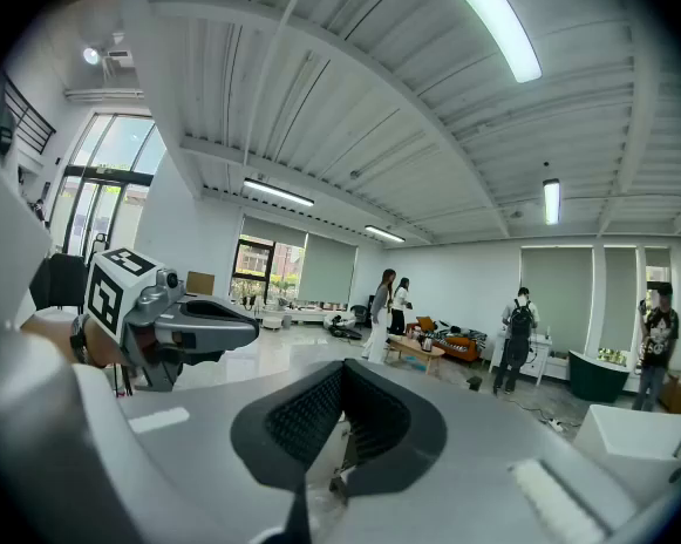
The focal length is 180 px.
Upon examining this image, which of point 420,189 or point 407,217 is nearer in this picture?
point 420,189

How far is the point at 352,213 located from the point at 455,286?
306.3 centimetres

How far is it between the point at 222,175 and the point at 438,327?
5.597 meters

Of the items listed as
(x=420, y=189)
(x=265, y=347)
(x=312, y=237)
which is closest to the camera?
(x=420, y=189)

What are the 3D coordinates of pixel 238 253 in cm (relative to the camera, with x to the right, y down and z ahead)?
(-257.6, -46.5, 415.2)

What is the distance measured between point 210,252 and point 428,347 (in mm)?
4858

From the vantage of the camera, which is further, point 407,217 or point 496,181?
point 407,217

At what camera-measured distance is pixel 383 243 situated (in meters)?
5.925

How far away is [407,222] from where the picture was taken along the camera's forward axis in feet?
12.367

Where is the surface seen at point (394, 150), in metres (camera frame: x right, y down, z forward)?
(0.621, -1.426, 1.801)

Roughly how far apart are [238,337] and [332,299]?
17.579 ft

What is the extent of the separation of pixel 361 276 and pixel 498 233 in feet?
12.927

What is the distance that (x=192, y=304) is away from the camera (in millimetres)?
172

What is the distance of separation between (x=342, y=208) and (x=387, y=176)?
1.585 meters

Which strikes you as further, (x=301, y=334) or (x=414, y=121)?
(x=301, y=334)

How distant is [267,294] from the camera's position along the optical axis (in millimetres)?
4557

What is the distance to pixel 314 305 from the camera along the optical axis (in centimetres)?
525.9

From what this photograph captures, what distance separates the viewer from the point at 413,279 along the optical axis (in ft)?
16.188

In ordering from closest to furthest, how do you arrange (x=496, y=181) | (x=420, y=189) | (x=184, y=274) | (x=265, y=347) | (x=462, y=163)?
(x=462, y=163) < (x=496, y=181) < (x=420, y=189) < (x=265, y=347) < (x=184, y=274)

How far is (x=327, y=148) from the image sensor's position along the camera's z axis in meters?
1.969

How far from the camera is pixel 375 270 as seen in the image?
19.402ft

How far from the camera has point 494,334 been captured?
9.494ft

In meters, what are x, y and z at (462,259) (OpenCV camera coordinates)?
(2.984, -0.313, 3.829)
